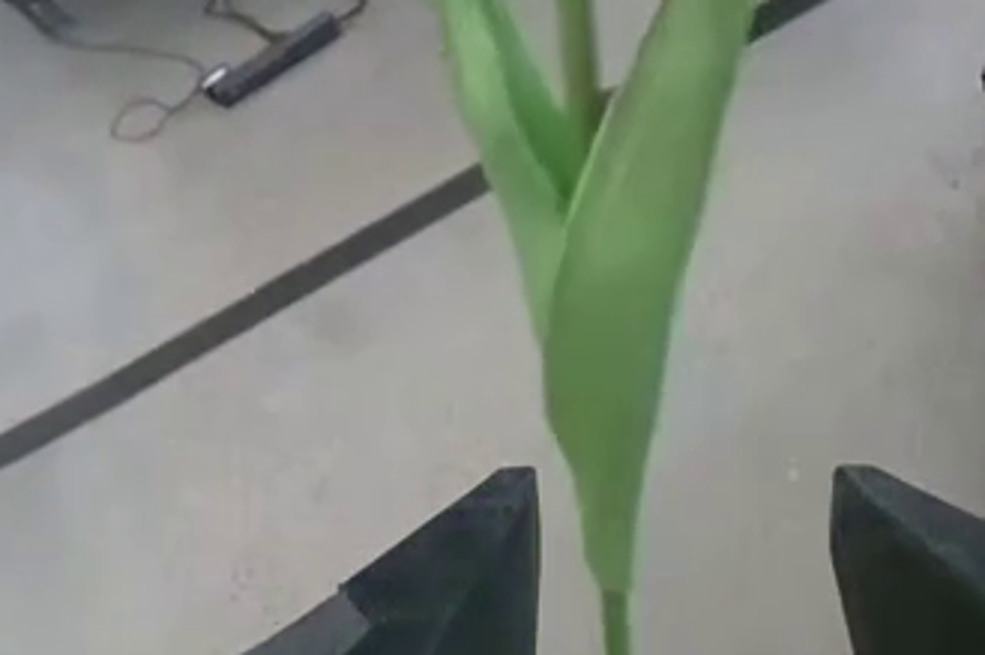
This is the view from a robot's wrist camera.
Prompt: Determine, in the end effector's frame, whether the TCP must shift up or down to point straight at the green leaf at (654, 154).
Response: up

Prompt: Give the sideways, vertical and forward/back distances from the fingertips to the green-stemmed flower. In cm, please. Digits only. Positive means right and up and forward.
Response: [-1.1, +3.7, +2.0]

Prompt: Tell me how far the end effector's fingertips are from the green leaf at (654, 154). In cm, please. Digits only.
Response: 4.4

